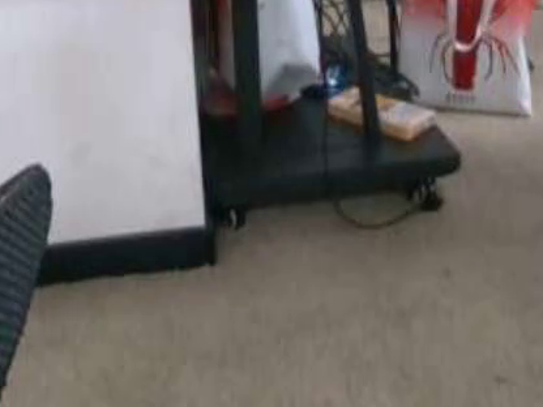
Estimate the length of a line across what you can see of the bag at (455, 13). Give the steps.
Real size: about 25.5 cm
Opposite edges: (403, 9), (528, 19)
Apparent size = sqrt((528 - 403)^2 + (19 - 9)^2) = 125 px
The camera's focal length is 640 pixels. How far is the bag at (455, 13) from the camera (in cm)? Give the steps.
Depth = focal length * real size / apparent size = 640 * 25.5 / 125 = 130.6 cm
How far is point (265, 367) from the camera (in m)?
0.782
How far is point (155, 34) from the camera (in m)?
0.881
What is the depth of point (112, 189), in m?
0.929
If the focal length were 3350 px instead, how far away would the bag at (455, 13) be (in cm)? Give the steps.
Depth = focal length * real size / apparent size = 3350 * 25.5 / 125 = 683.4 cm
